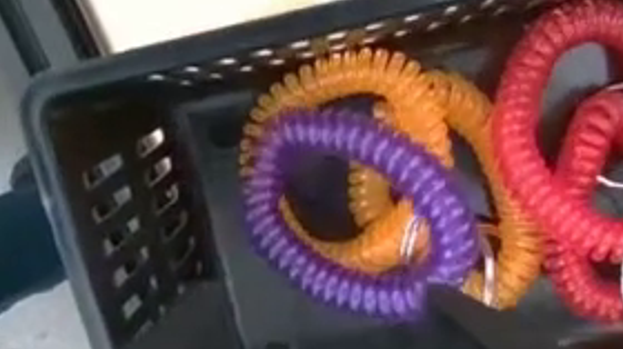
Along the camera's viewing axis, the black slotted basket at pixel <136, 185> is 156 mm out.
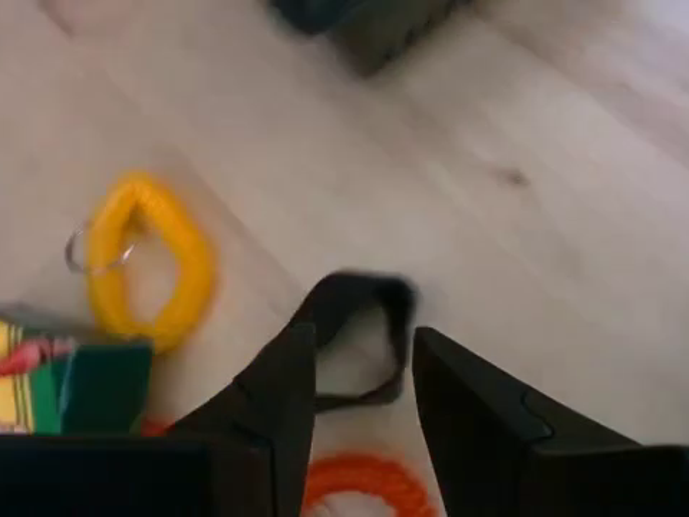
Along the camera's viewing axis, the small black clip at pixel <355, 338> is 137 mm out.
